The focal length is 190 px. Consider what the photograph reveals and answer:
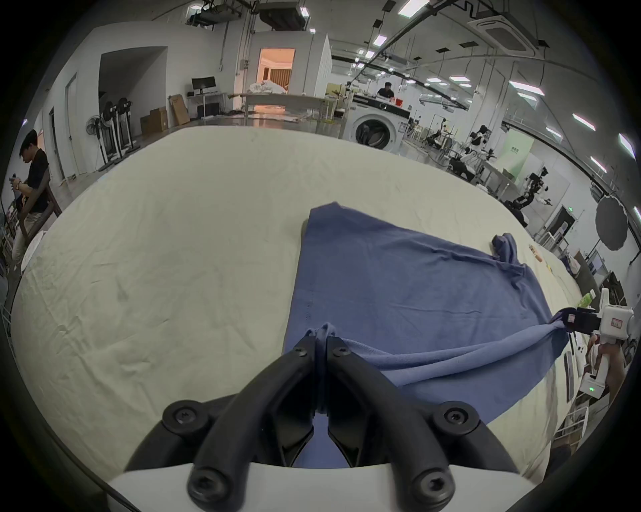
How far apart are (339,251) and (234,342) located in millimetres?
165

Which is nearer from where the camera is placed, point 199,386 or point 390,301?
point 199,386

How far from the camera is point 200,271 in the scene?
0.617 feet

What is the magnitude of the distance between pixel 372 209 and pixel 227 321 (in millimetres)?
303

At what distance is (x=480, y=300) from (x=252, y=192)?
441 mm

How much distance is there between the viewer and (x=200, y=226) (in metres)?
0.23

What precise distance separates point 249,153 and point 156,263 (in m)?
0.40

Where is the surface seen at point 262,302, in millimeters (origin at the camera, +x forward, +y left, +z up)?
(184, 59, -47)

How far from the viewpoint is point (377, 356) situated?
0.13 m

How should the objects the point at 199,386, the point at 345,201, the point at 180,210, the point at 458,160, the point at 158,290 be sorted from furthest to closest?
1. the point at 458,160
2. the point at 345,201
3. the point at 180,210
4. the point at 158,290
5. the point at 199,386

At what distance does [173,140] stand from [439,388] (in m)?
0.97

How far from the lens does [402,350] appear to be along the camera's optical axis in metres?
0.17

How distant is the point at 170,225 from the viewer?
0.22m

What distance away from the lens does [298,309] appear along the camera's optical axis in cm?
18.4

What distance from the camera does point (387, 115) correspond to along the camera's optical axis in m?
1.37

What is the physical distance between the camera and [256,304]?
180 millimetres

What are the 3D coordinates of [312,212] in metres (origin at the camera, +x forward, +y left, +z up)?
(0.260, 0.012, 0.061)

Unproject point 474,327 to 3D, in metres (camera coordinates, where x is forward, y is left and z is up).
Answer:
(0.203, -0.224, -0.104)

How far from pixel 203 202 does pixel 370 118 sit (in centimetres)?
178.7

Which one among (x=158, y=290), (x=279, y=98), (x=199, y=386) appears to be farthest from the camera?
(x=279, y=98)

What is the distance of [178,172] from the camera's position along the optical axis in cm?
33.0

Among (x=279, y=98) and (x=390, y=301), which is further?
(x=279, y=98)

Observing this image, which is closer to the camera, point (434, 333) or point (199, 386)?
point (199, 386)
